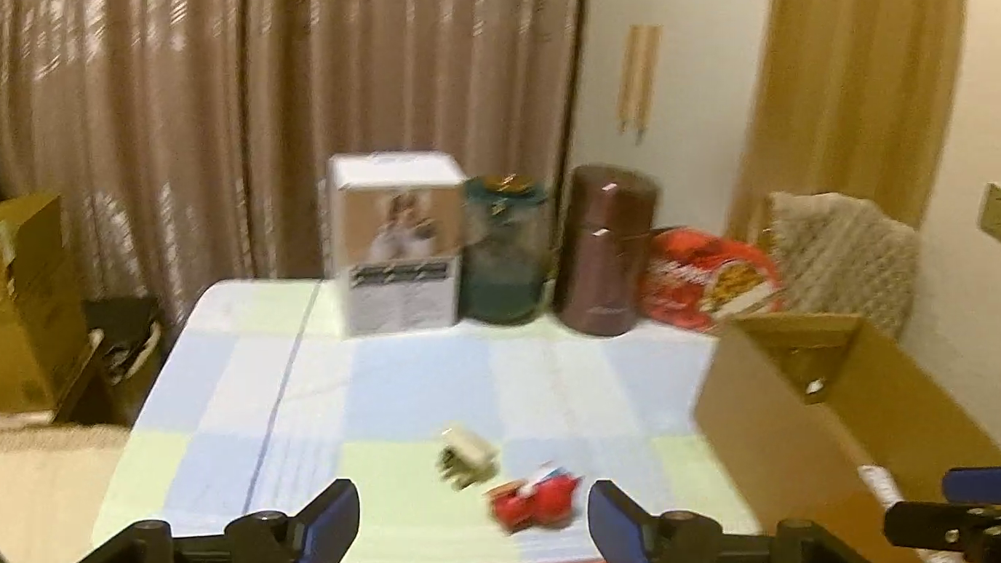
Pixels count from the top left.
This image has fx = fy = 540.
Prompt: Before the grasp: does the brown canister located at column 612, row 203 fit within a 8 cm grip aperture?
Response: no

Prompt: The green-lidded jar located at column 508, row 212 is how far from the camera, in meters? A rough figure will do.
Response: Around 0.59 m.

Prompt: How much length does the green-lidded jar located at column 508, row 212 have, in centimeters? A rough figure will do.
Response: My estimate is 18 cm.

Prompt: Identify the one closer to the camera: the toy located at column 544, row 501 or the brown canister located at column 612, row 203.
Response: Should be the toy.

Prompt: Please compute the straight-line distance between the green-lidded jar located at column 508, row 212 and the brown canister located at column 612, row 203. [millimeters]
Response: Close to 119 mm.

